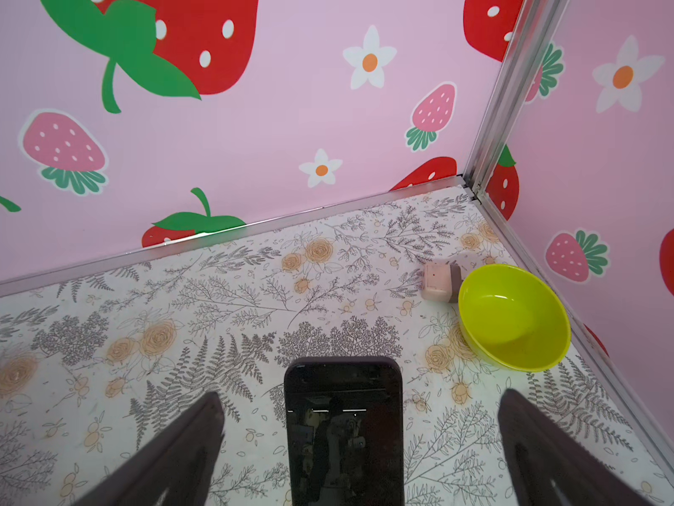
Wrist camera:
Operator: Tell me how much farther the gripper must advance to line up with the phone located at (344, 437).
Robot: About 0.044 m
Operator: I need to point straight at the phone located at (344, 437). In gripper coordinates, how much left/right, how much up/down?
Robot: Left: 0.009 m, down: 0.088 m
